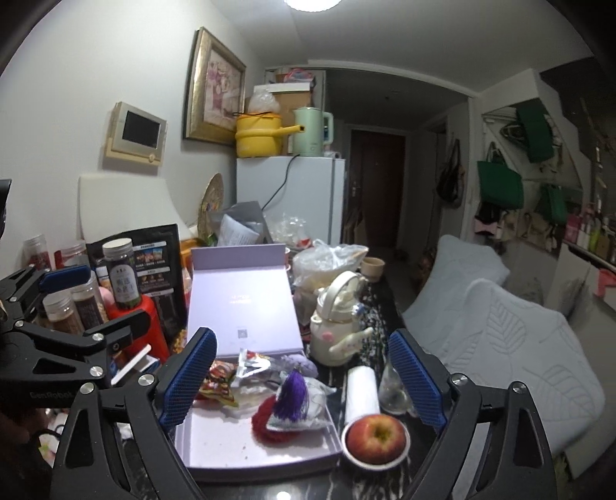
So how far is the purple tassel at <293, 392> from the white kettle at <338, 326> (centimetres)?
16.1 centimetres.
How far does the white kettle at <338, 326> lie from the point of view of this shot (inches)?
16.4 inches.
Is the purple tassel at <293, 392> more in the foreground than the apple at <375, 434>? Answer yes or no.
No.
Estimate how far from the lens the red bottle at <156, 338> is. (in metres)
0.378 metres.
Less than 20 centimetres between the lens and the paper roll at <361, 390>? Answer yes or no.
No.
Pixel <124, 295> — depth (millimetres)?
326 millimetres.
